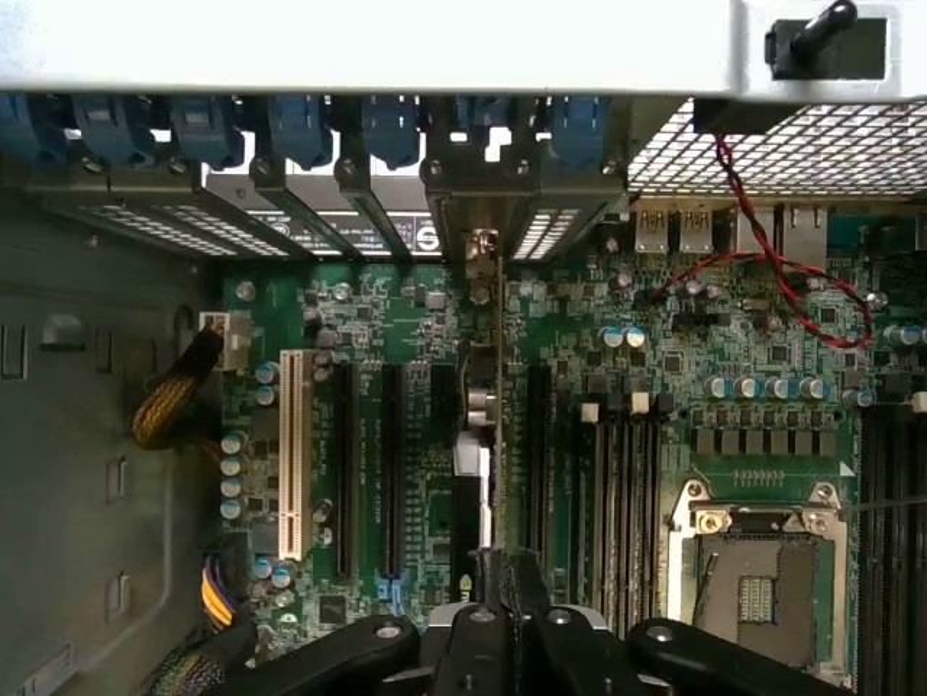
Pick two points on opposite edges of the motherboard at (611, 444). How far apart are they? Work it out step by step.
Physical size ≈ 27.3 cm
Endpoints: (225, 437), (862, 449)
Apparent size = √((862 − 225)² + (449 − 437)²) = 637 px
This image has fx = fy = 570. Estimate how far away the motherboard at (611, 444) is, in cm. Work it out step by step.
Depth = focal length × physical size / apparent size = 570 × 27.3 / 637 = 24.4 cm
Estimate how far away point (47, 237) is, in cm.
15.3
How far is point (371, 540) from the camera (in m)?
0.25
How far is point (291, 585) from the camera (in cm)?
24.6
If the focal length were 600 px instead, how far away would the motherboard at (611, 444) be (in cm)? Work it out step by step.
Depth = focal length × physical size / apparent size = 600 × 27.3 / 637 = 25.7 cm
